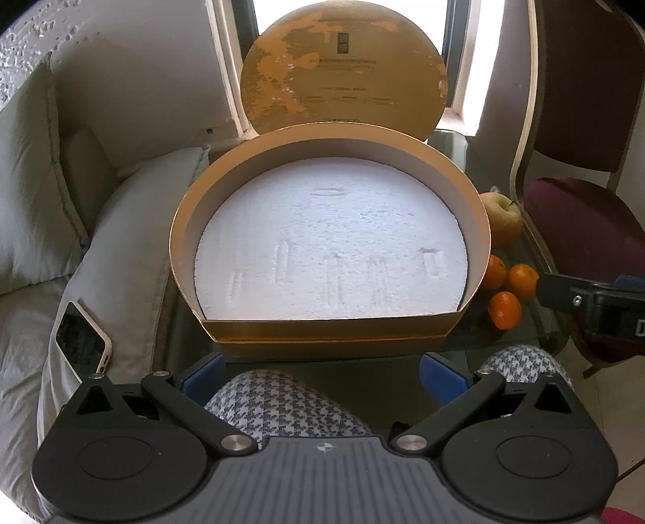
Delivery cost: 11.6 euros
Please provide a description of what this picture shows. A gripper is positioned before an open round gold box with a white insert, which stands on a glass table beside some fruit, with a grey sofa on the left and a dark red chair on the right.
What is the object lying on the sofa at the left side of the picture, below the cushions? A smartphone
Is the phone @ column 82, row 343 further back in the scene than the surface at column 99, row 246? Nope
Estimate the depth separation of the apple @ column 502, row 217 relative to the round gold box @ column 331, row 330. 6.4 centimeters
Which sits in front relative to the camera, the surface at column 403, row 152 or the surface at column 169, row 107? The surface at column 403, row 152
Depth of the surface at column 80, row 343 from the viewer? 29.9 centimeters
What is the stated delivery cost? 11.6 euros
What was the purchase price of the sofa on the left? The photo cannot tell that.
